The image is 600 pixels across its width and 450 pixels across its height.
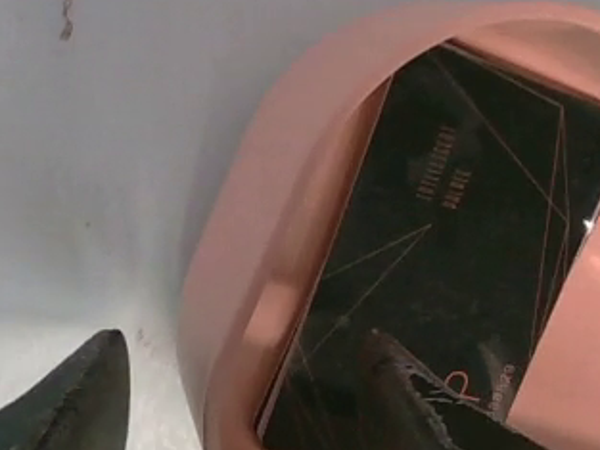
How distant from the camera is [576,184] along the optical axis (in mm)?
172

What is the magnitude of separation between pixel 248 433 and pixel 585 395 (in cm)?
8.5

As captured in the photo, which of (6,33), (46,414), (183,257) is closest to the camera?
(46,414)

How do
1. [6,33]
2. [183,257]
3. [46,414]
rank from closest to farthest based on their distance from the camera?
[46,414] < [6,33] < [183,257]

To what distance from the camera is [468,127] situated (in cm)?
16.0

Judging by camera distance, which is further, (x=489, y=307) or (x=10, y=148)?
(x=489, y=307)

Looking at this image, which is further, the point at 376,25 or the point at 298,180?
the point at 376,25

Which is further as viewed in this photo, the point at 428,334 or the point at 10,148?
the point at 428,334

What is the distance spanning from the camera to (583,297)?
0.190 metres

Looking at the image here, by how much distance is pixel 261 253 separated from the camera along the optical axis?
4.59 inches

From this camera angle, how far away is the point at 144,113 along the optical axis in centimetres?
14.9

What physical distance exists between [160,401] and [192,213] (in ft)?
0.131

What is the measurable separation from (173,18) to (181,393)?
0.074 metres

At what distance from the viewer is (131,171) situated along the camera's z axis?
0.495 ft

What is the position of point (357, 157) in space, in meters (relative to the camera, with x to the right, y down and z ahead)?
(0.011, -0.013, 0.157)

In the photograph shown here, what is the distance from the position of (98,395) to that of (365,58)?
62 mm

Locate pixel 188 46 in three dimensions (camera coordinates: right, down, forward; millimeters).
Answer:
(-20, -32, 148)

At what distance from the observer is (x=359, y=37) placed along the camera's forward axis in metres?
0.140

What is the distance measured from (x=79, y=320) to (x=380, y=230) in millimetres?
60

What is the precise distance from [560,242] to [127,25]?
0.098m

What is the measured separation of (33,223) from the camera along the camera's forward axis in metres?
0.148

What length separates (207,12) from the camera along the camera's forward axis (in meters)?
0.147

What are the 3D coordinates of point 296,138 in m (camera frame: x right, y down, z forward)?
(-0.001, -0.013, 0.124)
